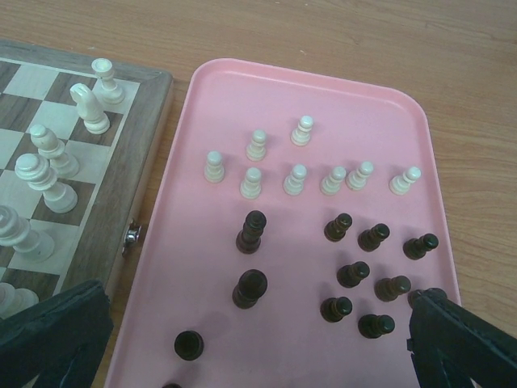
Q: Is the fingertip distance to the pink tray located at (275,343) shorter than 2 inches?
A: nope
